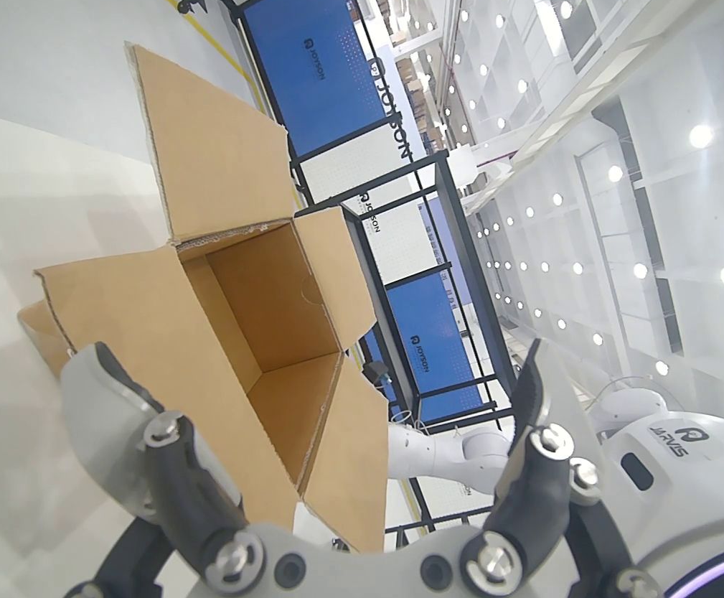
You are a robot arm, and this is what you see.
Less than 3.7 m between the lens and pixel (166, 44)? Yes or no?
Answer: yes
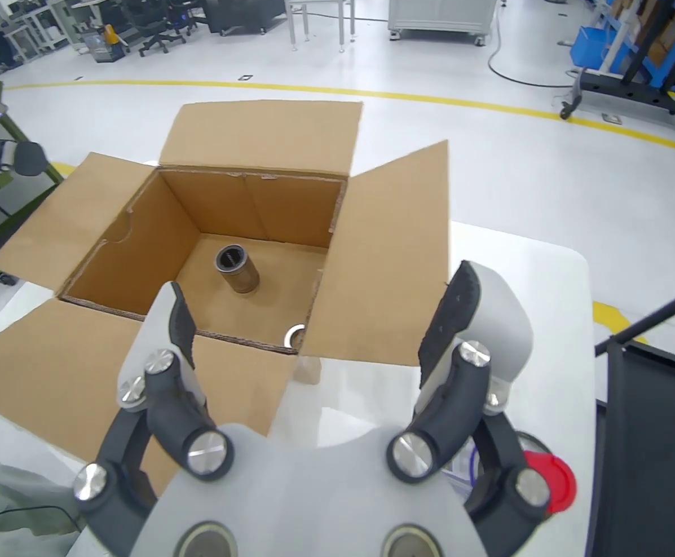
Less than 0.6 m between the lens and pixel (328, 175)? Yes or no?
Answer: yes
